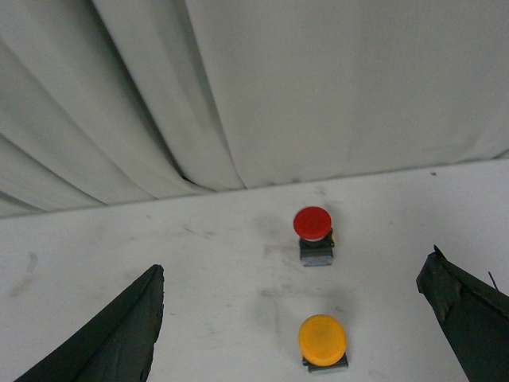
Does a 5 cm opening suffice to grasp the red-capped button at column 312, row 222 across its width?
Yep

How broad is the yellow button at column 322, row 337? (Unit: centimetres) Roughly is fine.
4 cm

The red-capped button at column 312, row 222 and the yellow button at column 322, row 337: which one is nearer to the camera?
The yellow button

